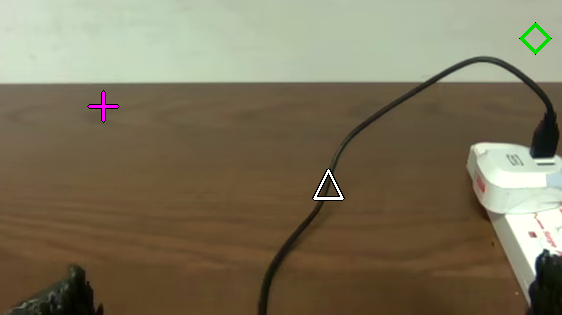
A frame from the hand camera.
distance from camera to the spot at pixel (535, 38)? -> 551 mm.
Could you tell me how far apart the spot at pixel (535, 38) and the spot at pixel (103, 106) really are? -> 576 mm.
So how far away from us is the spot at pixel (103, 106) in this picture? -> 597 mm.
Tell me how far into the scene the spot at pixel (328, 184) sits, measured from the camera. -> 408 mm.
